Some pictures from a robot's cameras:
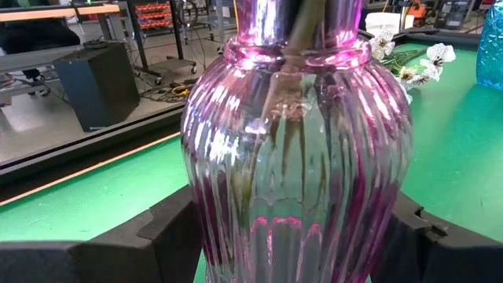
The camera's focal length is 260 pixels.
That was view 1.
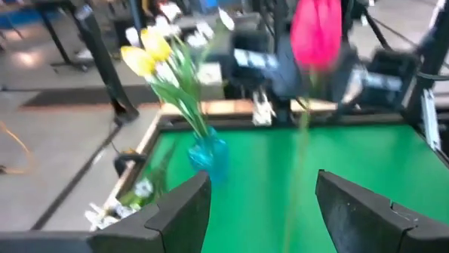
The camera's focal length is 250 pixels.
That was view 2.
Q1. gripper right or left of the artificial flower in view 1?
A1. Left.

